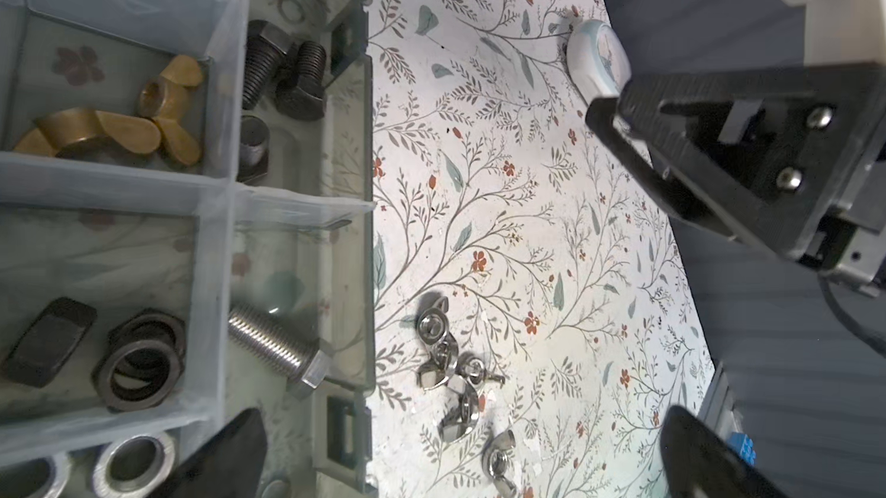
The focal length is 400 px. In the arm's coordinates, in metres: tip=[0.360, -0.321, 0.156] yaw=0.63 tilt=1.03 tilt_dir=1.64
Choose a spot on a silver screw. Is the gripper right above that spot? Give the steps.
Silver screw: pixel (274, 345)
Spot straight below the gripper: (263, 395)
Offset right in the image ~ -0.004 m
Offset up in the image ~ 0.022 m
Image right, in the arm's axes = (cos(yaw), sin(yaw)) = (cos(0.63), sin(0.63)) = (0.808, 0.589)
Image up, in the arm's axes = (-sin(yaw), cos(yaw)) = (-0.589, 0.808)
Move = offset right * image right + offset up * image up = -0.004 * (0.808, 0.589) + 0.022 * (-0.589, 0.808) = (-0.016, 0.015) m
New position = tip + move = (0.360, -0.321) + (-0.016, 0.015) = (0.344, -0.306) m
Length of the move = sqrt((-0.016)**2 + 0.015**2) = 0.022 m
Lined up (within 0.02 m)? 0.022 >= 0.02, so no
